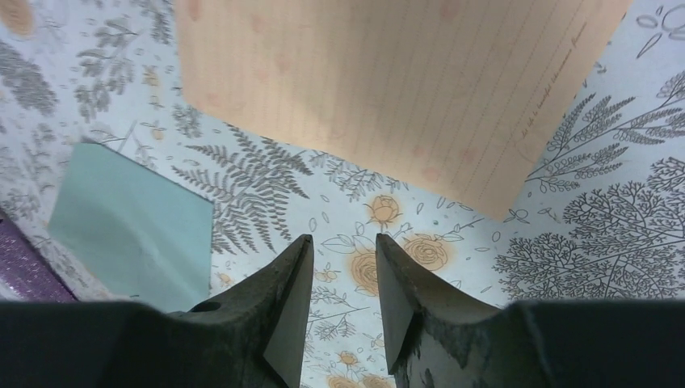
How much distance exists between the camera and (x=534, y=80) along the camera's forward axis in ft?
0.490

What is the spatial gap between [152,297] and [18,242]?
0.637 feet

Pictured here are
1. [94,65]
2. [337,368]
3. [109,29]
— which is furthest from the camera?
[337,368]

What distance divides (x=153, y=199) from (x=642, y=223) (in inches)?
12.97

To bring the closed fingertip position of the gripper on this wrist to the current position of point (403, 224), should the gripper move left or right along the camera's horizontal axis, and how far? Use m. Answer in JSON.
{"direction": "right", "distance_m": 0.036}

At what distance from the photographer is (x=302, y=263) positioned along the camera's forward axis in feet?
0.377

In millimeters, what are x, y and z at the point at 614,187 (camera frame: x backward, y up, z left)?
(-160, 5, -124)

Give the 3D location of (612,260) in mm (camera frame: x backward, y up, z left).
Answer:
(-178, -32, -138)

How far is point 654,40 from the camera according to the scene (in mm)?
129

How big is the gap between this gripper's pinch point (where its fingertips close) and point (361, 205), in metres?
0.072

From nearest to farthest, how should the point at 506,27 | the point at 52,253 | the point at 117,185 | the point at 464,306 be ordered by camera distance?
the point at 464,306
the point at 506,27
the point at 117,185
the point at 52,253

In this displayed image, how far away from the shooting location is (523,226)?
187mm

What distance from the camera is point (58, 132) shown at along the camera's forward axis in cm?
29.5

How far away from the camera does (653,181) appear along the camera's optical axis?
0.501 feet

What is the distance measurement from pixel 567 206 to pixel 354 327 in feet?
0.613

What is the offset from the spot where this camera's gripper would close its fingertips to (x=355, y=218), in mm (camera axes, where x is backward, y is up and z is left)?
(-77, 5, -7)

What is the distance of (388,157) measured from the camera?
194 millimetres

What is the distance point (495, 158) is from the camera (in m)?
0.173

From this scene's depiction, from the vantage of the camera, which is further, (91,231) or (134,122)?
(91,231)

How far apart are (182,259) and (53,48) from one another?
0.190 m

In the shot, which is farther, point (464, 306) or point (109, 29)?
point (109, 29)

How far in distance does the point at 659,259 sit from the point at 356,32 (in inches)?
7.25

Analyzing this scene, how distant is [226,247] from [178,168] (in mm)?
75

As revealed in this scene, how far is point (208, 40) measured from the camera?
0.196m

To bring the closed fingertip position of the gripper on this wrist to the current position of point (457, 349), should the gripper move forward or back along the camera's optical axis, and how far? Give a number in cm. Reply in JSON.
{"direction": "back", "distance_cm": 10.1}

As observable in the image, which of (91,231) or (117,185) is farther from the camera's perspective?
(91,231)

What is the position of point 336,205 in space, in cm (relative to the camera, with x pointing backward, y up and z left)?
(-22.6, -0.5, 0.6)
